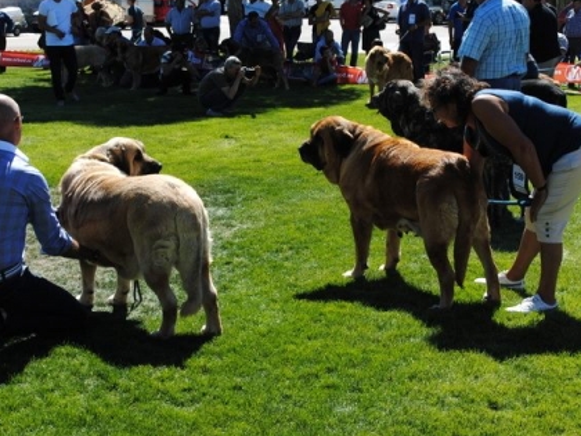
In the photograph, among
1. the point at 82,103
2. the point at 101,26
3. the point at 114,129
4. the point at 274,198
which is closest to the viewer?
the point at 274,198

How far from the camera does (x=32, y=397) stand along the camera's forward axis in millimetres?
5233

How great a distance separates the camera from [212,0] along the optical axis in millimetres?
23479

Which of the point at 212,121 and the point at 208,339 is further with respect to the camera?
the point at 212,121

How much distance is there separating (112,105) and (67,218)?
1199 centimetres

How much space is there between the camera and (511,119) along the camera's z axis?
19.2 feet

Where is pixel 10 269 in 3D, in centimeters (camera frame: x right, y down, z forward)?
(-180, 33, 574)

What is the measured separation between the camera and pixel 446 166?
6.23 meters

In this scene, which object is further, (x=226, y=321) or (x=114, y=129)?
(x=114, y=129)

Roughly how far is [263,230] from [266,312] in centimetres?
229

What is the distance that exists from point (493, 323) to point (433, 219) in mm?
864

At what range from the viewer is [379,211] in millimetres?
6898

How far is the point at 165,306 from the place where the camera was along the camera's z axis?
592 cm

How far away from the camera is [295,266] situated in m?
7.88

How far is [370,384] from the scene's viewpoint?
5396mm

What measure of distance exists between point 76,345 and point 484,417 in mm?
2751

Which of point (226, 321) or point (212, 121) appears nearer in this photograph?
point (226, 321)

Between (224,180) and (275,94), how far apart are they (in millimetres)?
8805

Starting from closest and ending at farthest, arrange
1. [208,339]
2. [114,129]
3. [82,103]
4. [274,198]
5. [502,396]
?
[502,396], [208,339], [274,198], [114,129], [82,103]

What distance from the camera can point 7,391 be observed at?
531 cm

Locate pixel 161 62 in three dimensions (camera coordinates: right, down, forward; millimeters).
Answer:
(-3000, -3594, 20666)

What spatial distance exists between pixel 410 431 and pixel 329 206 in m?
5.10

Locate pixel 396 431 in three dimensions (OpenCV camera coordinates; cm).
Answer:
(57, 114, 480)
